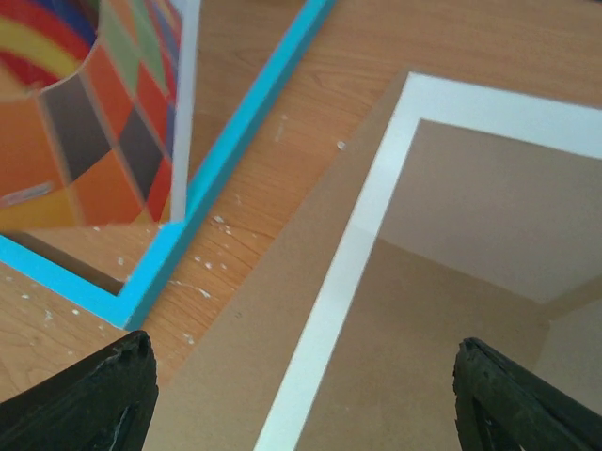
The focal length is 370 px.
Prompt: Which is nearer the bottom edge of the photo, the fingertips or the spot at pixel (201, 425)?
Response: the spot at pixel (201, 425)

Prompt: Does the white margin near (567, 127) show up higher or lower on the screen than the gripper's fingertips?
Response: higher

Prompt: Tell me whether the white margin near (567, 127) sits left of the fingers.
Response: no

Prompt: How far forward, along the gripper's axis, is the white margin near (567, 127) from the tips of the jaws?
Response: 25.2cm

